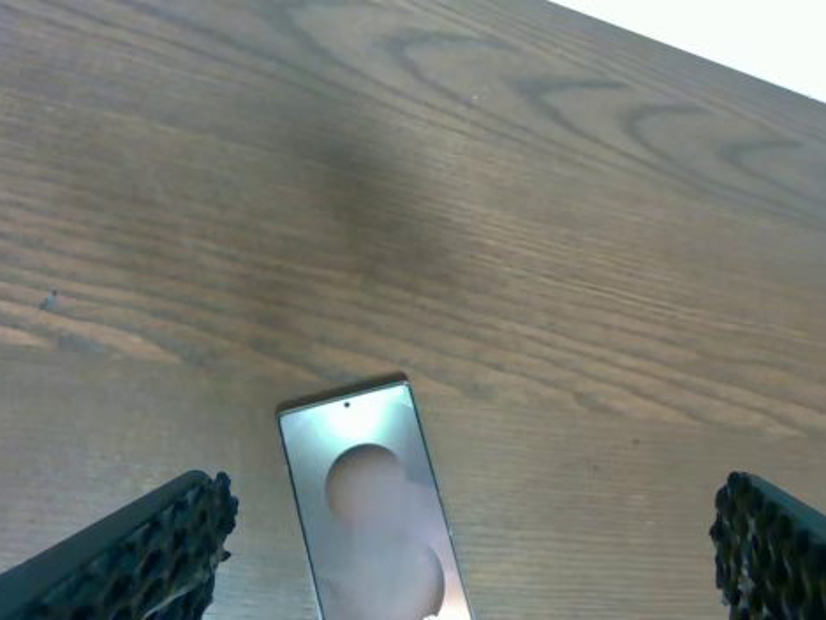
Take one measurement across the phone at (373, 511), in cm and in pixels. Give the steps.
Physical size ≈ 7.5 cm
Opposite edges: (303, 529), (440, 494)
Size in pixels = sqrt((440 - 303)^2 + (529 - 494)^2) = 141 px
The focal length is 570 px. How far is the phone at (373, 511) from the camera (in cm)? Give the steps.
Depth = focal length * physical size / size in pixels = 570 * 7.5 / 141 = 30.3 cm
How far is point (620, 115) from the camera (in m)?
0.484
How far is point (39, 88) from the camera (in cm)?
32.3
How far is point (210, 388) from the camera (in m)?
0.309
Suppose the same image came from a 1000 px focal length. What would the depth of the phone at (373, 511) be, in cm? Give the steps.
Depth = focal length * physical size / size in pixels = 1000 * 7.5 / 141 = 53.2 cm
